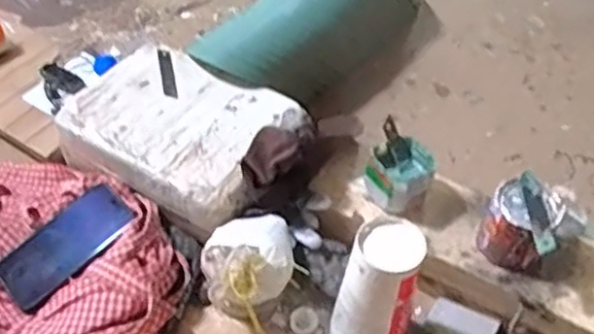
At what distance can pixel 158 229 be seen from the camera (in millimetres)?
789

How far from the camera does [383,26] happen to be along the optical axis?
3.328ft

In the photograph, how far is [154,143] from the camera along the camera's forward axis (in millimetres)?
814

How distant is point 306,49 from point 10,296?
1.649 ft

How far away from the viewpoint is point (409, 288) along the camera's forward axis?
63.8cm

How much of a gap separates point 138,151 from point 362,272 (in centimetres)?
32.7

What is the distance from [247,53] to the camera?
0.93 metres

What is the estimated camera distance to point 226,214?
763mm

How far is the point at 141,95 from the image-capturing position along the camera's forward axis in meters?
0.88

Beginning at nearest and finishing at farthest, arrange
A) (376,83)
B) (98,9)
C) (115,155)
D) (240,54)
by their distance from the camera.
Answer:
(115,155)
(240,54)
(376,83)
(98,9)

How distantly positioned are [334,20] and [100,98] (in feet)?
1.10

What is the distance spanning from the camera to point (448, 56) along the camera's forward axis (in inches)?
42.59

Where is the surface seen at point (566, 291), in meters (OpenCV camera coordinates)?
(0.269, 0.127, 0.715)

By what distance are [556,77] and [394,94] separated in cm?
24.0

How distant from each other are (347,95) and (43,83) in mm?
452

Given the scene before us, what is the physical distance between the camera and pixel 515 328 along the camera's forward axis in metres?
0.74

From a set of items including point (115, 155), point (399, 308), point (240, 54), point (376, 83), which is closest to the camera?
point (399, 308)

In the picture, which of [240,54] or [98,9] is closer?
[240,54]

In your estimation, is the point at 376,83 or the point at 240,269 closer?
the point at 240,269

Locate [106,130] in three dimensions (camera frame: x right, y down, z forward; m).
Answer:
(-0.237, -0.045, 0.826)

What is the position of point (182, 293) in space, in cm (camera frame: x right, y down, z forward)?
(-13.0, 14.2, 75.1)

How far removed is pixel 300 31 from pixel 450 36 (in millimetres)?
292
